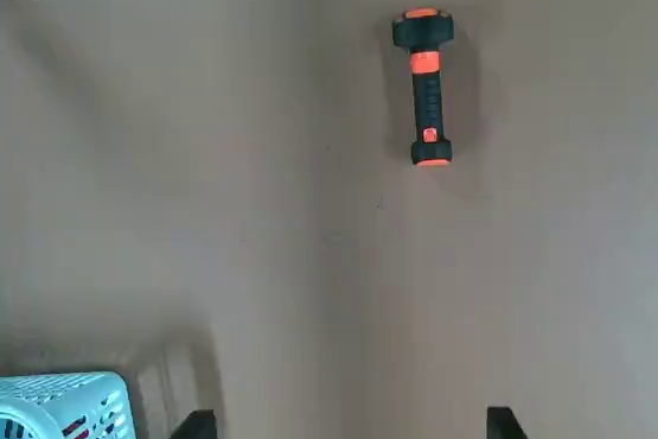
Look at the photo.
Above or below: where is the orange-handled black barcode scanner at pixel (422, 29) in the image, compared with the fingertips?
Above.
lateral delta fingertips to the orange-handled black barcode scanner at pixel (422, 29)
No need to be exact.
2 inches right.
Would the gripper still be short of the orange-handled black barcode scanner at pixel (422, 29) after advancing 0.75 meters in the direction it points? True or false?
False.
